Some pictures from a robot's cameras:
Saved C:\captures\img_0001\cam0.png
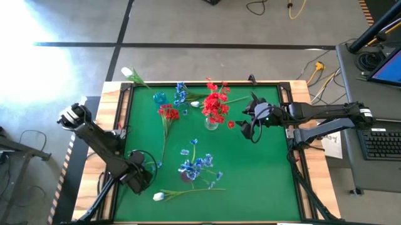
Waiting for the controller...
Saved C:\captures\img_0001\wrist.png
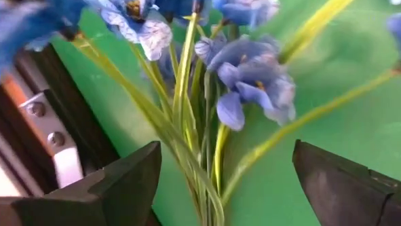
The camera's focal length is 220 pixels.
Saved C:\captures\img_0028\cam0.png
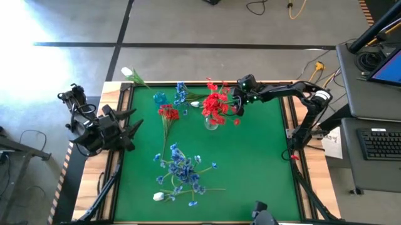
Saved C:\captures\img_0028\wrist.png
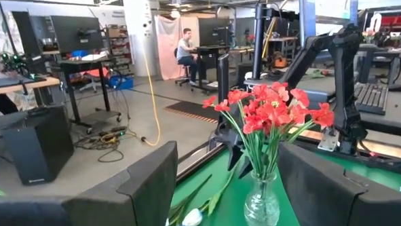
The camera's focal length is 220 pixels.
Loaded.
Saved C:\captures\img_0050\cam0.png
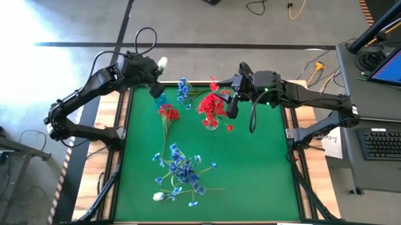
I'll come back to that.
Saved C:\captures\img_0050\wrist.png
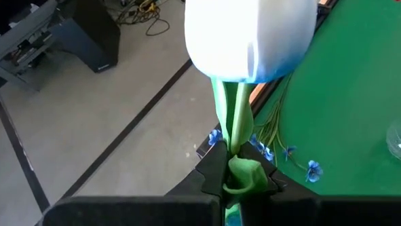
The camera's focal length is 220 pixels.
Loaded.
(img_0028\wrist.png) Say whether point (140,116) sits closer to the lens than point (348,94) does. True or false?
false
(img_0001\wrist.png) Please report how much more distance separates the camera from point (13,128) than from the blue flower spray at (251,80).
roughly 5.3cm
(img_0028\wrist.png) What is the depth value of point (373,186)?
roughly 6.0cm
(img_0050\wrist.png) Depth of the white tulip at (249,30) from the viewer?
roughly 7.4cm
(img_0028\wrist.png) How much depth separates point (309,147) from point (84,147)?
roughly 199.5cm
